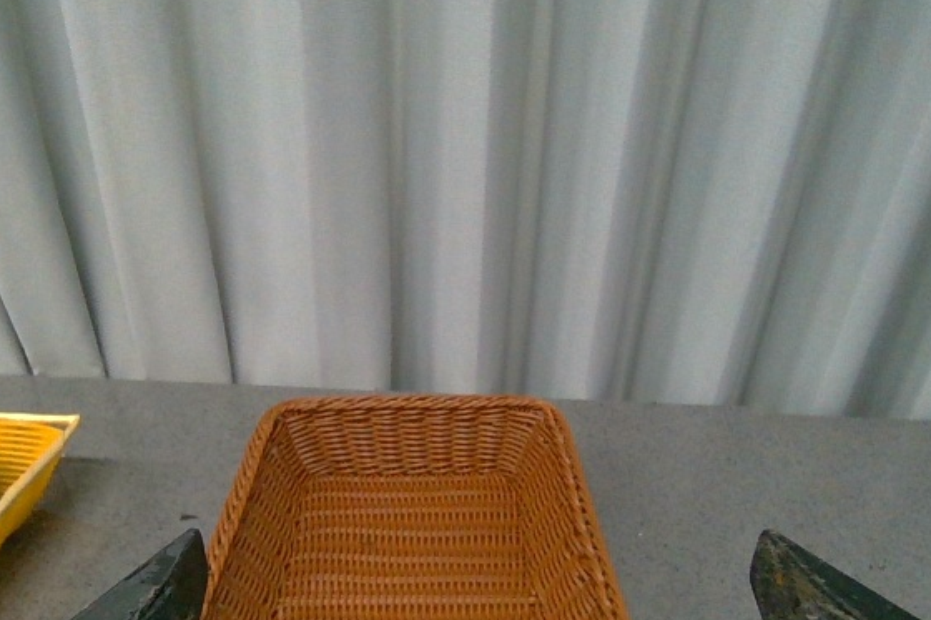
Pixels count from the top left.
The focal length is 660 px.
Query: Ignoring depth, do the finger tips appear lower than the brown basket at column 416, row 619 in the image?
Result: no
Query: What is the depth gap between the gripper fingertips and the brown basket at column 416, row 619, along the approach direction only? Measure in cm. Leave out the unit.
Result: 21.9
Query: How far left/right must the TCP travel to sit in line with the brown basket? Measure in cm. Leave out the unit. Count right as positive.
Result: -0.6
